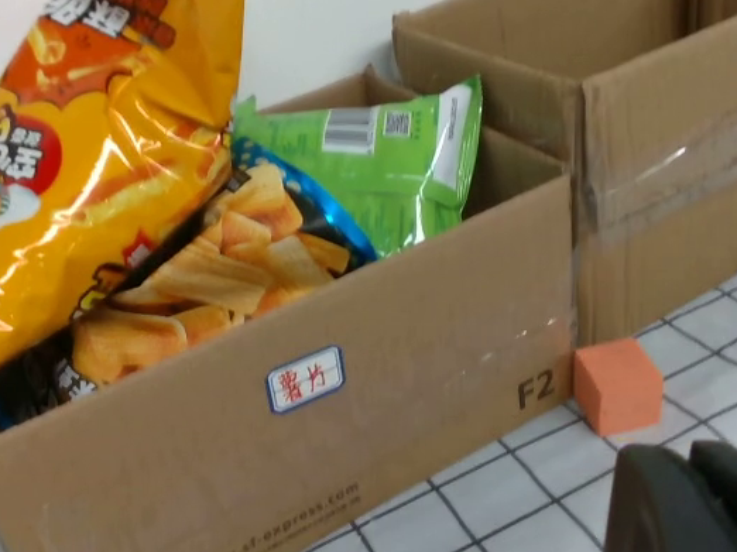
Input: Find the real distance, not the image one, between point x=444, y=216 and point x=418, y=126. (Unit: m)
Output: 0.050 m
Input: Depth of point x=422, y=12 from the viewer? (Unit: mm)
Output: 569 mm
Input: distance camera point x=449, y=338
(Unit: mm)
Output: 420 mm
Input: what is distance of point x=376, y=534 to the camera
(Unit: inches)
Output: 17.4 in
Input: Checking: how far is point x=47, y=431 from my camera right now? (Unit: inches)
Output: 12.8 in
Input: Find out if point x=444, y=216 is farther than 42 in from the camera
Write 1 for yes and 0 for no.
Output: 0
